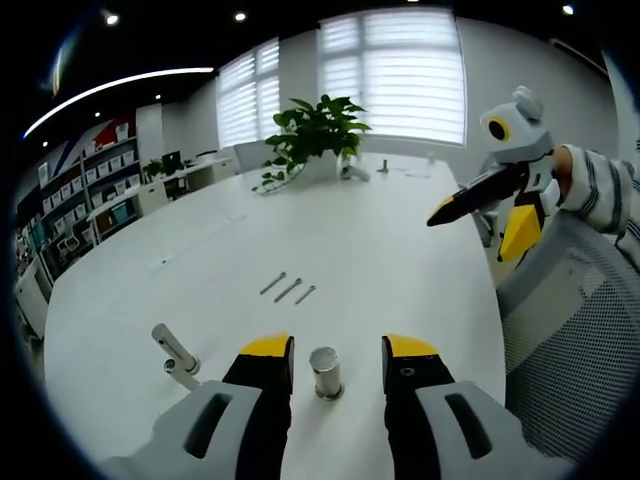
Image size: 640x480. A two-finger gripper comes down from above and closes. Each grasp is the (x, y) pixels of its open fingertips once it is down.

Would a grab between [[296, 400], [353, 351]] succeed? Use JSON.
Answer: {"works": true}

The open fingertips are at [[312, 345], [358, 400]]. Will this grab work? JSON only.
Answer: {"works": true}

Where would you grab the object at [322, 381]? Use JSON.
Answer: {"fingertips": [[300, 379], [352, 372]]}

